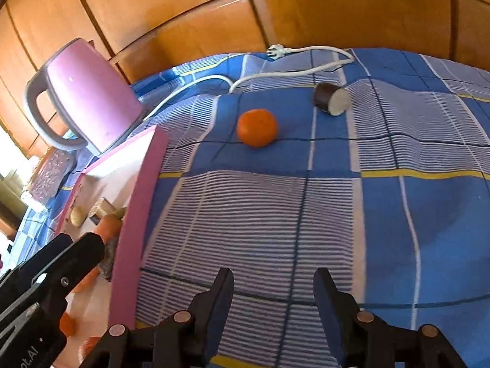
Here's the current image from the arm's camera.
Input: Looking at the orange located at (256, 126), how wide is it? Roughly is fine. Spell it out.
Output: Four centimetres
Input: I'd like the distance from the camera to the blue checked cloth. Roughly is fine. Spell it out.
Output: Fifteen centimetres
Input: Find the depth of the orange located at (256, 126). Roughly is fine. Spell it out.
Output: Twenty-one centimetres
